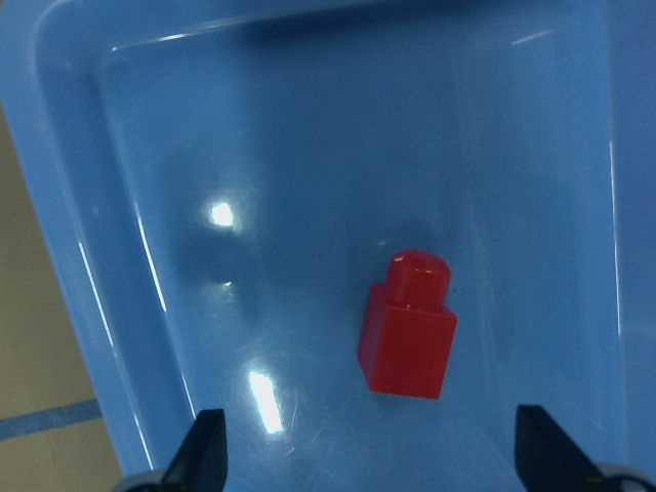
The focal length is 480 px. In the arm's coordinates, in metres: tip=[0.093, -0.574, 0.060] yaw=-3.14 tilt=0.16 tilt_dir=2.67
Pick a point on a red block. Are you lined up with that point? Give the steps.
Red block: pixel (406, 338)
Going straight down, the gripper lands at: (339, 346)
Error right in the image ≈ 0.023 m
Error up in the image ≈ 0.014 m
Image right, in the arm's axes = (cos(yaw), sin(yaw)) = (cos(-3.14), sin(-3.14)) = (-1.000, -0.002)
Image up, in the arm's axes = (-sin(yaw), cos(yaw)) = (0.002, -1.000)
Move = error right × image right + error up × image up = 0.023 × (-1.000, -0.002) + 0.014 × (0.002, -1.000) = (-0.023, -0.014) m
New position = tip + move = (0.093, -0.574) + (-0.023, -0.014) = (0.070, -0.588) m
Distance to move = √((-0.023)² + (-0.014)²) = 0.027 m
Lined up (within 0.02 m)? 0.027 ≥ 0.02, so no
